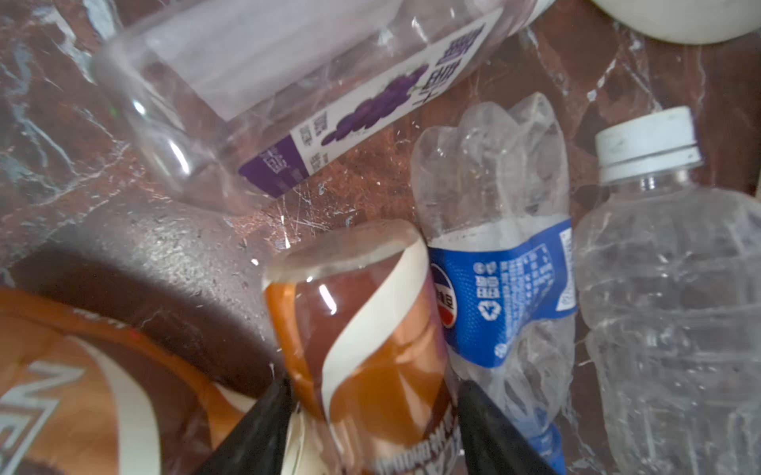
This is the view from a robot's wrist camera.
In a horizontally flipped copy of this photo, which side of the brown-labelled bottle at pixel (x=362, y=349) would the crushed blue-labelled bottle at pixel (x=494, y=288) be on: left or right? -> left
Seen from the camera, is the motion right or left when the hand shifts sideways from where the crushed blue-labelled bottle at pixel (x=494, y=288) is to where the brown-labelled bottle at pixel (x=362, y=349) is? -> left
